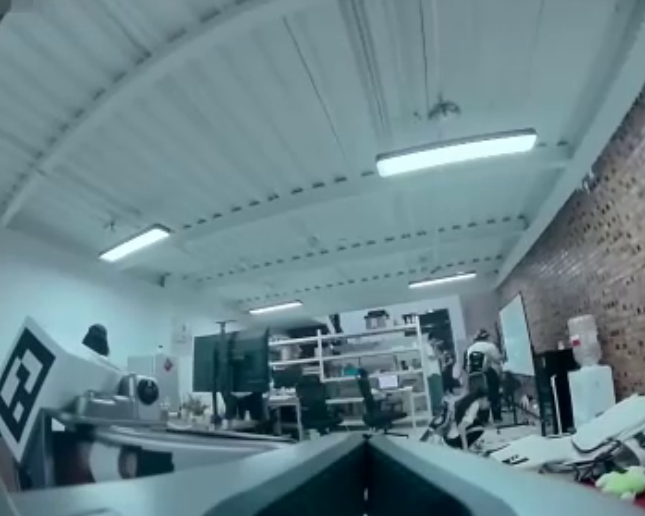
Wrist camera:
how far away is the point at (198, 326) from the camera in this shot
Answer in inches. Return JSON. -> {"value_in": 184.5}
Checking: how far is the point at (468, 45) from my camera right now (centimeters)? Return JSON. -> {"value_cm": 138.4}
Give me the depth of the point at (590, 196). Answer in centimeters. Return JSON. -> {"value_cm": 170.1}
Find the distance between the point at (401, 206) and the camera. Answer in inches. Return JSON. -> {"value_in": 121.8}
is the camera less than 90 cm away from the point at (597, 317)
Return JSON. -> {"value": false}
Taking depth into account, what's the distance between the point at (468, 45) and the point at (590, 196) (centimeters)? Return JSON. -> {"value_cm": 157.7}
